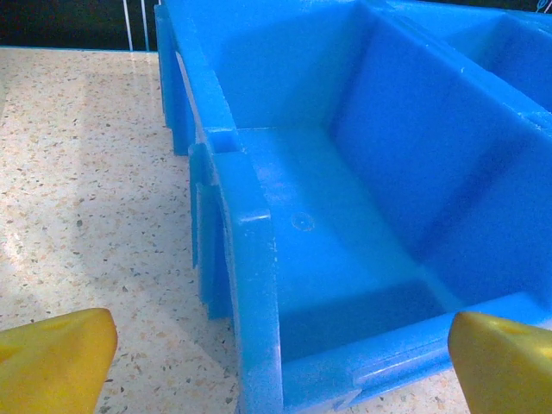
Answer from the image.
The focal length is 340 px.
Input: Find the distance between the spot at pixel [67, 60] and the camera. Use inches. Round it.
Output: Looks like 13 in.
Input: Estimate the distance that separates the spot at pixel [446, 227] and the spot at pixel [543, 247]. Use inches. Round it.
Output: That's roughly 2 in.
Input: Could you estimate how far the spot at pixel [227, 153] is from the camera? Use inches. Round it.
Output: Roughly 4 in from the viewpoint.
Input: How far is the spot at pixel [134, 207] to the spot at pixel [183, 24]? Use inches. Round it.
Output: The distance is about 5 in.
Input: I'd like to know the distance between the spot at pixel [227, 153] and the spot at pixel [67, 60]. Use inches. Round it.
Output: It comes to 13 in.
